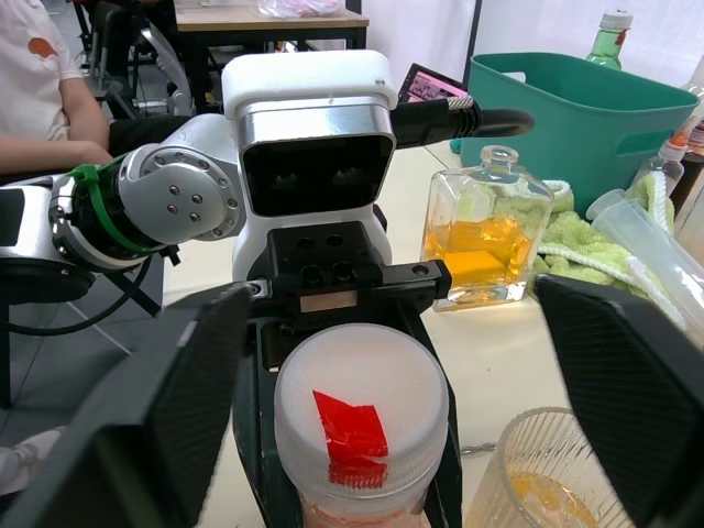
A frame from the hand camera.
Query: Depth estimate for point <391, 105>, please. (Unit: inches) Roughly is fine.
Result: Roughly 5 in from the viewpoint.
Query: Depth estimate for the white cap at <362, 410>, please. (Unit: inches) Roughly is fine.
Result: Roughly 4 in from the viewpoint.
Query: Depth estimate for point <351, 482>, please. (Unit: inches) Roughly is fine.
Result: Roughly 3 in from the viewpoint.
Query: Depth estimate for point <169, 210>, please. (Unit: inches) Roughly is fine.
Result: Roughly 9 in from the viewpoint.
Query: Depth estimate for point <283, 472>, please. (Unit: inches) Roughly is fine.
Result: Roughly 4 in from the viewpoint.
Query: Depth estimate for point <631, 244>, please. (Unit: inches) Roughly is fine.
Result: Roughly 16 in from the viewpoint.
